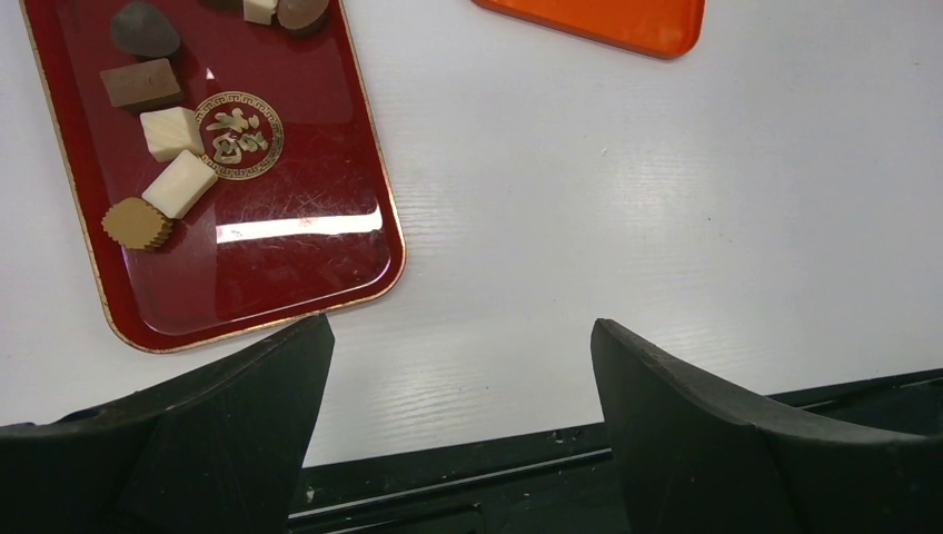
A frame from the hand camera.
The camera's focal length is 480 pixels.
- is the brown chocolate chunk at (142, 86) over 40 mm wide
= No
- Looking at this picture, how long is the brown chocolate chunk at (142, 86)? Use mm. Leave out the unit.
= 37
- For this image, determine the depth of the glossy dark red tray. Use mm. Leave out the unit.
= 299
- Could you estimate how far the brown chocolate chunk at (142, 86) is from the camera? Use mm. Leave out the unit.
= 270
